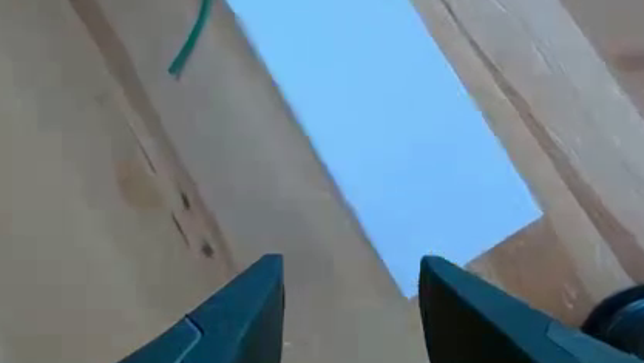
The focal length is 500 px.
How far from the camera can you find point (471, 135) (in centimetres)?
20.2

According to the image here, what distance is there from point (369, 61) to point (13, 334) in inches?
6.87

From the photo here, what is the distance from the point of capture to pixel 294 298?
0.190 metres

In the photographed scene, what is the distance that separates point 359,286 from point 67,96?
138 millimetres

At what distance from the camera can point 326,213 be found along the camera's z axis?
0.195 m

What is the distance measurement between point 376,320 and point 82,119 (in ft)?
0.458

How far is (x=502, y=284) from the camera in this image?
0.194 m

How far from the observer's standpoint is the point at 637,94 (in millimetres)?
207

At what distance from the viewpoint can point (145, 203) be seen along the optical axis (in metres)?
0.192

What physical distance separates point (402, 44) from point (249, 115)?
69 millimetres

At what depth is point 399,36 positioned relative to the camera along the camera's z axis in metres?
0.206

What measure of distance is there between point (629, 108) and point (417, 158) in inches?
3.55

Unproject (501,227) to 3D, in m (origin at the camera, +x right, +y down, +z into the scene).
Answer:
(0.070, 0.018, 0.197)

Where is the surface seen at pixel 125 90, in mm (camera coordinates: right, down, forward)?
(-78, -36, 198)

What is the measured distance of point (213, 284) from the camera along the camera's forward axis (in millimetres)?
189

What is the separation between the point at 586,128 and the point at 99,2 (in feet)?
0.671

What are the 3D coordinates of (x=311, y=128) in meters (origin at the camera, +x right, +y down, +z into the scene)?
(-0.004, -0.021, 0.199)

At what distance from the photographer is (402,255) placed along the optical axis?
194 millimetres
